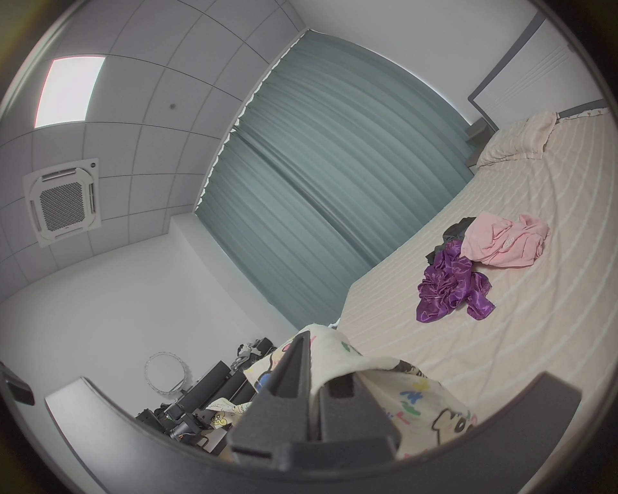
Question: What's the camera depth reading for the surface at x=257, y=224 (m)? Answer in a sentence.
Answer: Measured from the camera, the surface at x=257, y=224 is 2.13 m away.

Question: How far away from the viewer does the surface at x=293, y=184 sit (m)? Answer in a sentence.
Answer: In camera coordinates, the surface at x=293, y=184 has a depth of 1.79 m.

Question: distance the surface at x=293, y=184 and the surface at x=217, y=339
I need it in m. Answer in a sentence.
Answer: The 3D distance between the surface at x=293, y=184 and the surface at x=217, y=339 comes to 2.23 m.

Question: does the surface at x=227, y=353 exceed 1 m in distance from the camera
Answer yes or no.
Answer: Yes

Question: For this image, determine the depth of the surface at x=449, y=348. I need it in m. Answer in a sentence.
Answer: The z-distance from the camera to the surface at x=449, y=348 is 0.32 m.

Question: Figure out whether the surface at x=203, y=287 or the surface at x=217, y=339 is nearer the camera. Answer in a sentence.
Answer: Out of the surface at x=217, y=339 and the surface at x=203, y=287, closest to the camera is the surface at x=217, y=339.

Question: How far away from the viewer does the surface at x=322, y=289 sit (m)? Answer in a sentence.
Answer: The distance from the camera to the surface at x=322, y=289 is 2.04 m.

